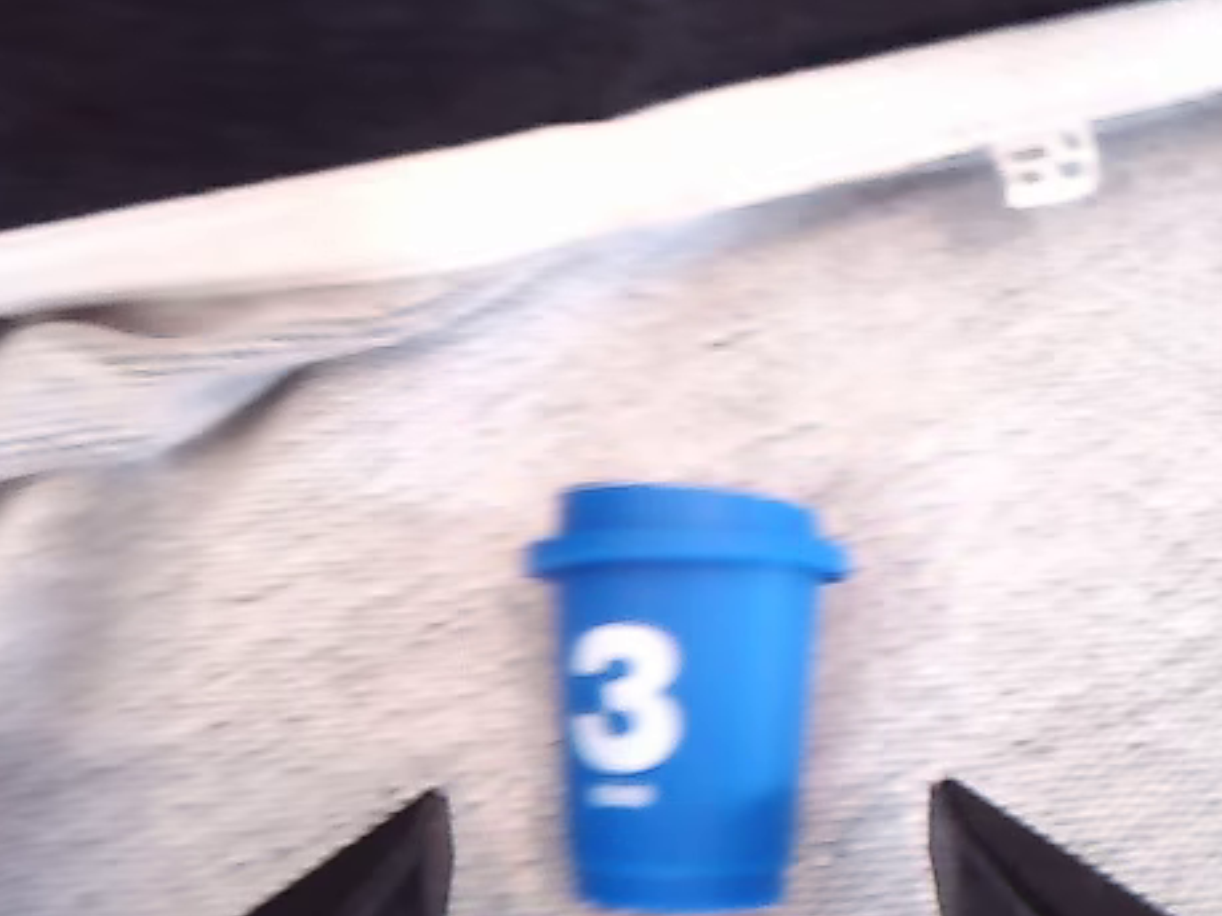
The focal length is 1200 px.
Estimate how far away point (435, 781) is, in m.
0.152
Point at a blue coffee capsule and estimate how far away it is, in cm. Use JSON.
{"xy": [680, 696], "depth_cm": 13.0}
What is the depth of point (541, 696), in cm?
15.5
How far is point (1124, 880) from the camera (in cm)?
14.3
